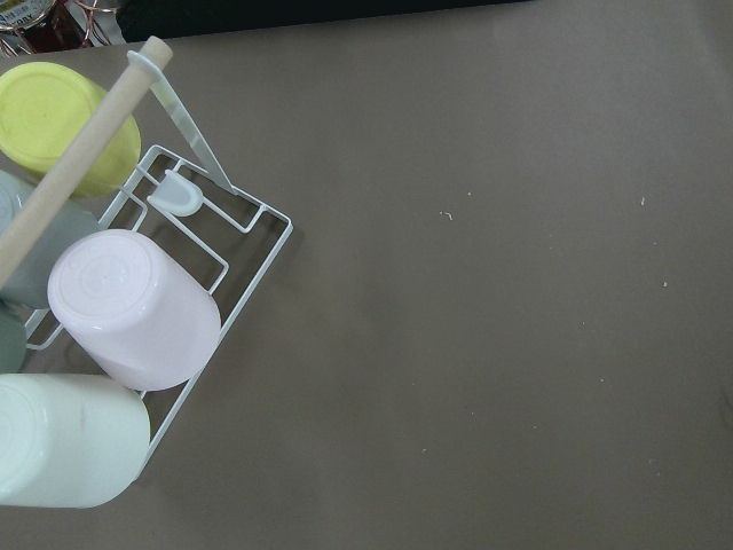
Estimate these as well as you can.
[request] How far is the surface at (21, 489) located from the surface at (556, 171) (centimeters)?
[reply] 42.4 cm
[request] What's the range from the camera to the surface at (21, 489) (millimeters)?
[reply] 238 mm
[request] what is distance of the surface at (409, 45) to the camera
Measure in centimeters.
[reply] 47.3 cm
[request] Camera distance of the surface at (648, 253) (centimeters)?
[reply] 43.8 cm
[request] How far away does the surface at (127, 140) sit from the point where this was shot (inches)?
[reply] 13.4 in
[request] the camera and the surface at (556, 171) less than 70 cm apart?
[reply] Yes
